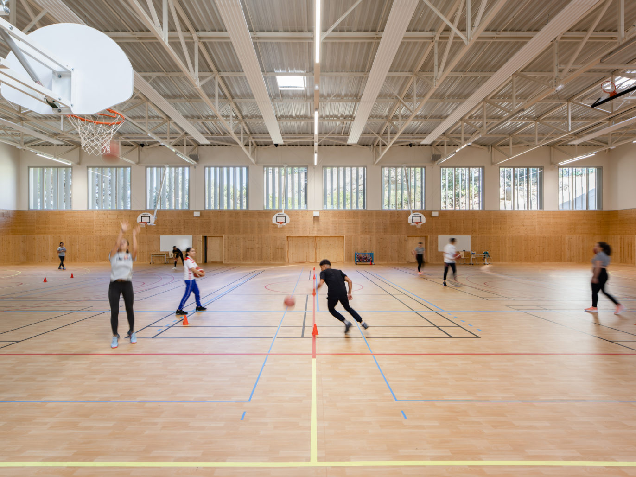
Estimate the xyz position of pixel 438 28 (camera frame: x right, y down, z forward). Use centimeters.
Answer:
(444, -771, 1165)

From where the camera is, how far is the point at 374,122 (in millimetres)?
21410

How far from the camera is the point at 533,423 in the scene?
3.38 m

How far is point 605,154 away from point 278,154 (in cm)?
2661

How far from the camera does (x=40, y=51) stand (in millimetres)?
4722

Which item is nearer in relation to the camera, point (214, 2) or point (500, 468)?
point (500, 468)

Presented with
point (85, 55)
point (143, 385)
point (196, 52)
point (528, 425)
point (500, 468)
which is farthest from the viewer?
point (196, 52)

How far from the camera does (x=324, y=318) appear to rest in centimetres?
785

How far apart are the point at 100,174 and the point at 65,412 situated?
2776 centimetres

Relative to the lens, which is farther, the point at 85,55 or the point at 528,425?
the point at 85,55

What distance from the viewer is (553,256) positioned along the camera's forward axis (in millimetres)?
25606

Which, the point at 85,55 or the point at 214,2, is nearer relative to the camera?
the point at 85,55

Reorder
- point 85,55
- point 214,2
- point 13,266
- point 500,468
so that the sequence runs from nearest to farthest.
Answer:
point 500,468
point 85,55
point 214,2
point 13,266

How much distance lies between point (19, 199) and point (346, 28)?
94.6ft

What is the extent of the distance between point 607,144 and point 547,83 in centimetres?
1557

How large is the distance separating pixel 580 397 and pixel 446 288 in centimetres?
896

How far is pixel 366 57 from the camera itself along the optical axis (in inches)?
534

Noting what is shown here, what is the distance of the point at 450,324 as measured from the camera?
7227 mm

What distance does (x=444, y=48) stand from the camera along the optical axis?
1325cm

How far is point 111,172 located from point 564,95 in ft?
104

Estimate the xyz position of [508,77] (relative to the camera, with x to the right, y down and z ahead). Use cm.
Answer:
(780, -659, 1292)

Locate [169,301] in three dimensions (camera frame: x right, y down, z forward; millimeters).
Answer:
(-4736, 1999, 10126)

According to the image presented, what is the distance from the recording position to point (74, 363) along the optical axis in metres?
4.97
